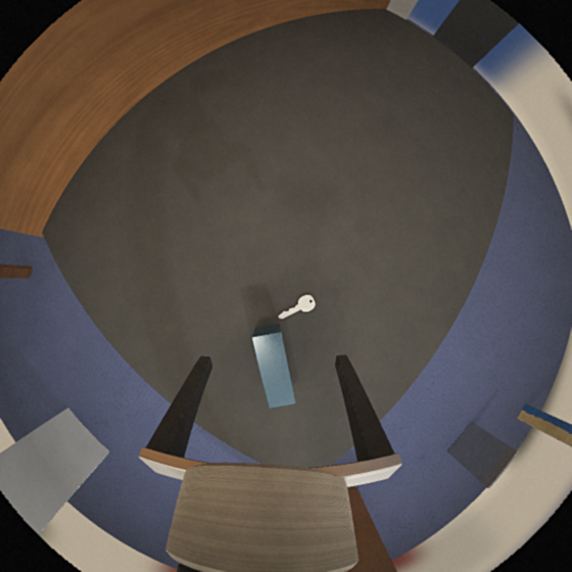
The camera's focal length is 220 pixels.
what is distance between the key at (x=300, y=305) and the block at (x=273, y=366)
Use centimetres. 8.6 centimetres
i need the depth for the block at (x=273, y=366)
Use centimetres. 23.0 centimetres
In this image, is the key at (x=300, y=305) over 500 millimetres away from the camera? nope
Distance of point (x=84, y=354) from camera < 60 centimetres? nope
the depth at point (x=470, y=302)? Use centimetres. 105.6 centimetres
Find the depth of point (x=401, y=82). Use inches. 11.5 inches
